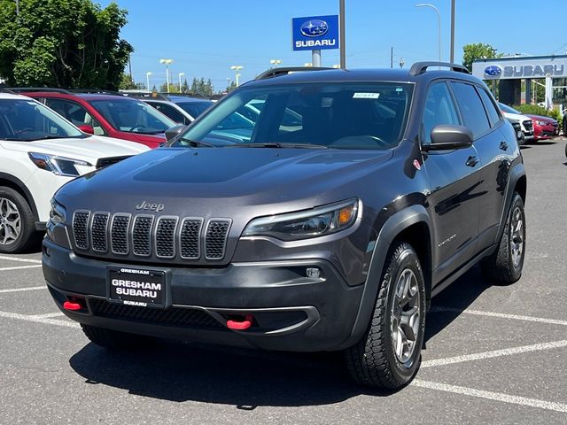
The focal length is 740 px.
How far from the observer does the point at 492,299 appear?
6.01 metres

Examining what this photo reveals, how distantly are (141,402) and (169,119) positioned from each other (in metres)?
8.31

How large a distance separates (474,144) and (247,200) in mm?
2516

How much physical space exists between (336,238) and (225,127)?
1.96m

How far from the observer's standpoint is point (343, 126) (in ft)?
15.4

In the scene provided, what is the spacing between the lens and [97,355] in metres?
4.69

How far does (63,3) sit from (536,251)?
24.7m

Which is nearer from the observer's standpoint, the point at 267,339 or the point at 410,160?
the point at 267,339

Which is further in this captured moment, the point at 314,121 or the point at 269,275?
the point at 314,121

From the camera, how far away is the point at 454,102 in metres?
5.47

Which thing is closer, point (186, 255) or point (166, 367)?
point (186, 255)

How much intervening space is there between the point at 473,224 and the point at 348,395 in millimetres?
1771

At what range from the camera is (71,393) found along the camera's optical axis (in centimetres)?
405

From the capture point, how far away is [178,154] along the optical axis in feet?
14.8

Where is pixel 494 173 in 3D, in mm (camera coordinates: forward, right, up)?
(5699, 1618, 295)

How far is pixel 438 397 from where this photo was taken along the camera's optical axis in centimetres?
397

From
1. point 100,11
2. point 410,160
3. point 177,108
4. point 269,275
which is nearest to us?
point 269,275

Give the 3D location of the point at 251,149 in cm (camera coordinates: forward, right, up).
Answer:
(453, -20, 39)

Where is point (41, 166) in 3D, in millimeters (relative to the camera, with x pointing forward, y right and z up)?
(7777, -2533, 477)

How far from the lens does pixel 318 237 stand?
3449mm

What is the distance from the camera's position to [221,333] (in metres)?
3.54

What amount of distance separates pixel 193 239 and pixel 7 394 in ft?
4.84

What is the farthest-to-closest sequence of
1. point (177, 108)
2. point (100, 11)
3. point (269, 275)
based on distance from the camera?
point (100, 11), point (177, 108), point (269, 275)
